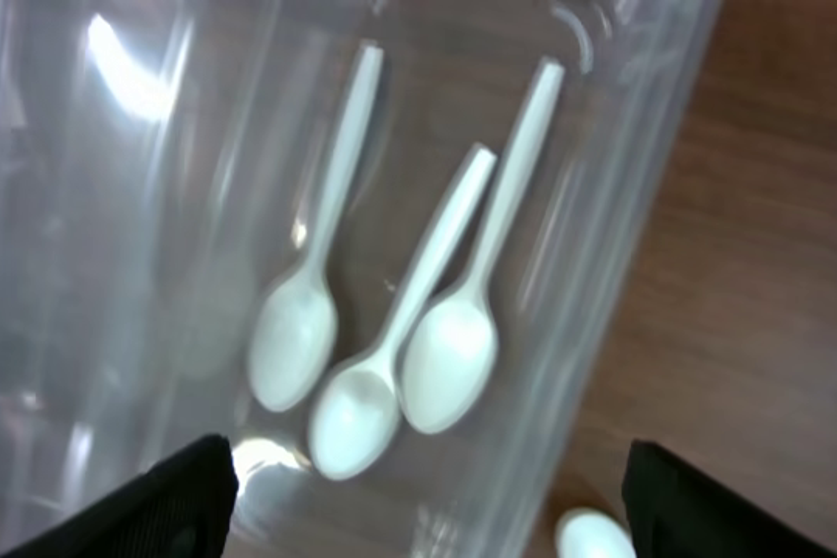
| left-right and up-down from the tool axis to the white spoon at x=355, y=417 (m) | 0.033 left, 0.082 down |
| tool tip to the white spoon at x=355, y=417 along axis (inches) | 4.3 |
